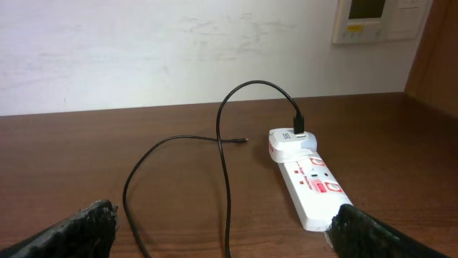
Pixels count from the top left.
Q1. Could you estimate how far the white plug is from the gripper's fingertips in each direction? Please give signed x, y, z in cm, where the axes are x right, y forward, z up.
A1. (9.2, 25.0, 1.2)

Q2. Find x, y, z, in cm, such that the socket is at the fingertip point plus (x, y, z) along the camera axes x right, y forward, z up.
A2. (11.6, 21.0, -4.3)

